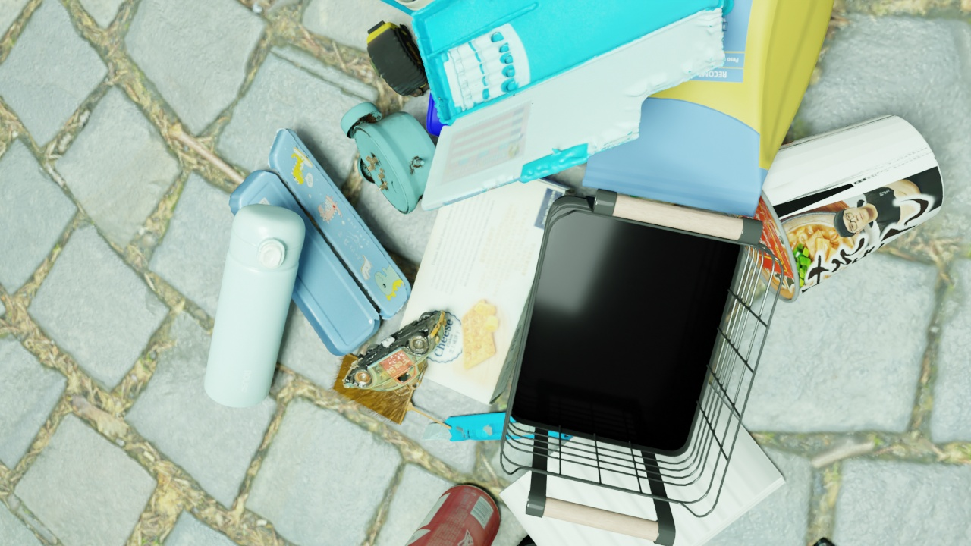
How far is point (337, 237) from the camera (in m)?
0.66
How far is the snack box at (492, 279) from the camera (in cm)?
63.9
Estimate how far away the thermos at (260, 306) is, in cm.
67.1
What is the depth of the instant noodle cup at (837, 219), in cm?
53.8
